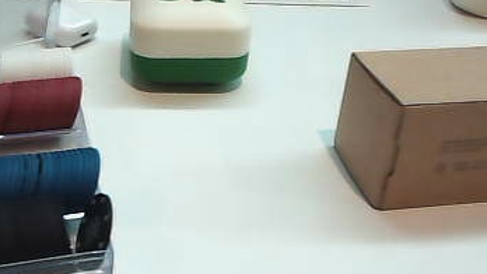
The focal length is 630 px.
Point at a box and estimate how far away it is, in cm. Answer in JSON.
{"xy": [438, 127], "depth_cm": 33.0}
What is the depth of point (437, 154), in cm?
33.9
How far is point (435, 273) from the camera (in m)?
0.312
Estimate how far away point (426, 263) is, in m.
0.318
